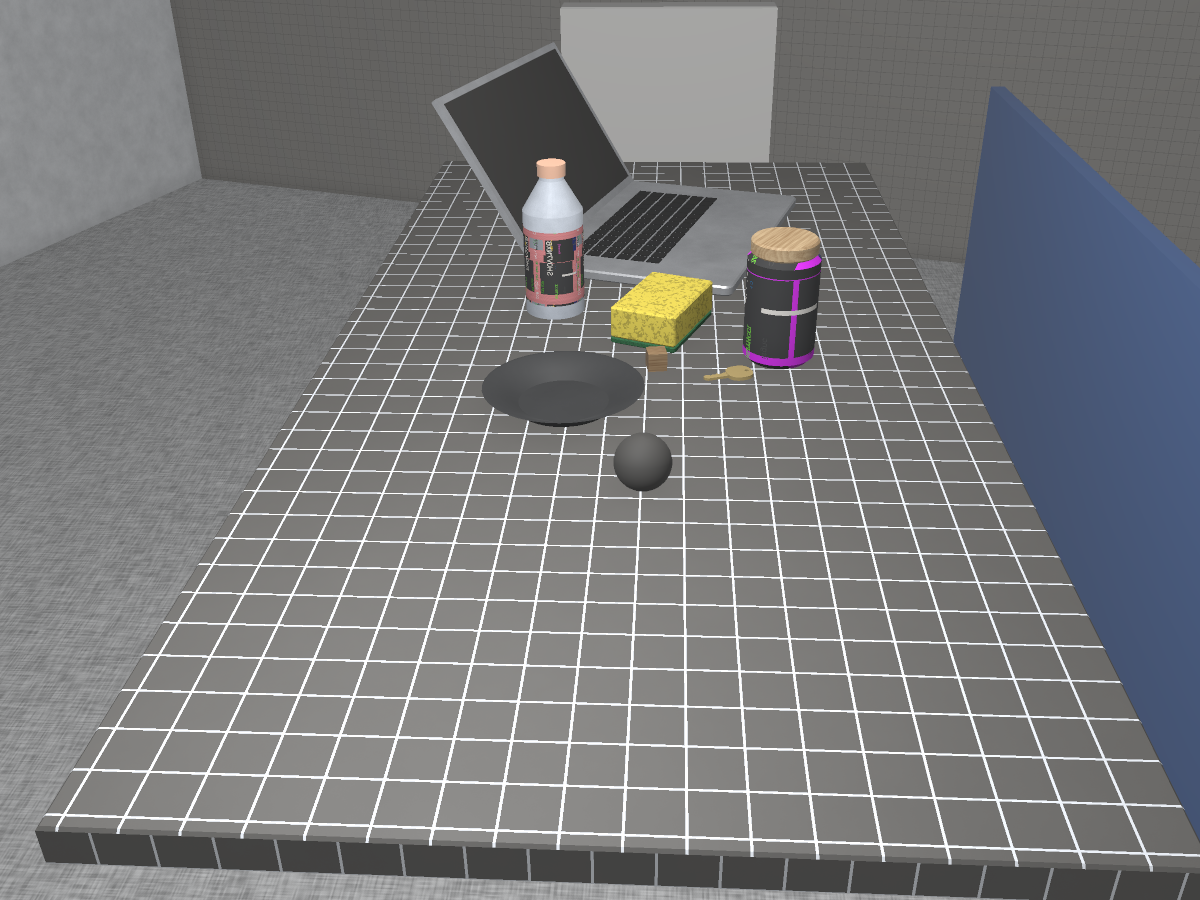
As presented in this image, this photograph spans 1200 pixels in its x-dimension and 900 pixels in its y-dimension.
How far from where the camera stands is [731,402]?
1110 millimetres

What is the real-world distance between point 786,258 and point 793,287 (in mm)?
29

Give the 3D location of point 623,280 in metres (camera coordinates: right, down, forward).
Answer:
(0.027, -0.197, 1.372)

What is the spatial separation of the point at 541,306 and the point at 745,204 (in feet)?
1.44

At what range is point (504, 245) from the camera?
1.50m

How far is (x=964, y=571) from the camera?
0.87 meters

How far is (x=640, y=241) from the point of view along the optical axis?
4.803 ft

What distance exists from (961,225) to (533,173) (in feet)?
7.41

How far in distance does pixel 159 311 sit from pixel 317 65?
1.17 m

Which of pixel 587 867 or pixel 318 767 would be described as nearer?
pixel 587 867

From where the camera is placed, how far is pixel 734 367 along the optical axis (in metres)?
1.17

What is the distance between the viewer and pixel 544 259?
1.25m

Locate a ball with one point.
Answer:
(642, 462)

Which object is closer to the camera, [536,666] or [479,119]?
[536,666]

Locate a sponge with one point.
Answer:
[661,311]

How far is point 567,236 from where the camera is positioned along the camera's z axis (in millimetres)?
1245

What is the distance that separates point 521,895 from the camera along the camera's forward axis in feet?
4.94

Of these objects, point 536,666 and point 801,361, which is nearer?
point 536,666

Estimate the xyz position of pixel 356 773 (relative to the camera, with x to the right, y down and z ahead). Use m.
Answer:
(-0.144, 0.191, 0.698)
